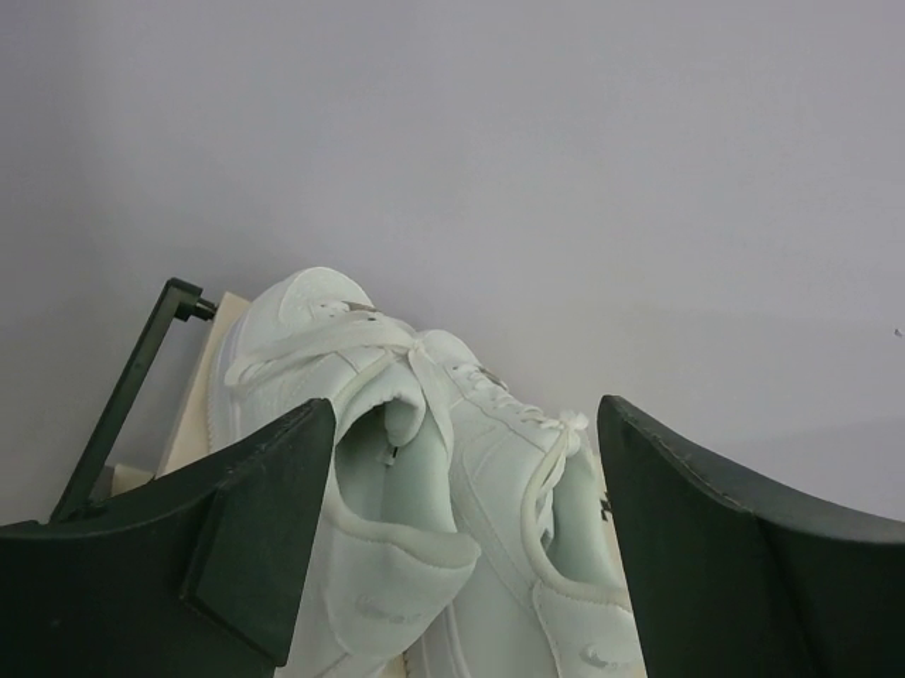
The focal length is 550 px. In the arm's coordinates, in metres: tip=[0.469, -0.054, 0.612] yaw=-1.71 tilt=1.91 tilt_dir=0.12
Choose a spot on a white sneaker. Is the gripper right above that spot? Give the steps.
White sneaker: pixel (390, 557)
Where the gripper would land: (340, 553)
Gap right in the picture: about 0.014 m
Gap up in the picture: about 0.000 m
Picture right, in the arm's axes = (cos(yaw), sin(yaw)) = (cos(-1.71), sin(-1.71)) = (-0.139, -0.990)
Picture up, in the arm's axes = (-sin(yaw), cos(yaw)) = (0.990, -0.139)
Move = gap right * picture right + gap up * picture up = 0.014 * (-0.139, -0.990) + 0.000 * (0.990, -0.139) = (-0.002, -0.014) m
Target = tip + move = (0.469, -0.054) + (-0.002, -0.014) = (0.467, -0.068) m
Distance to move = sqrt((-0.002)^2 + (-0.014)^2) = 0.014 m
Lined up (within 0.02 m)? 0.014 < 0.02, so yes
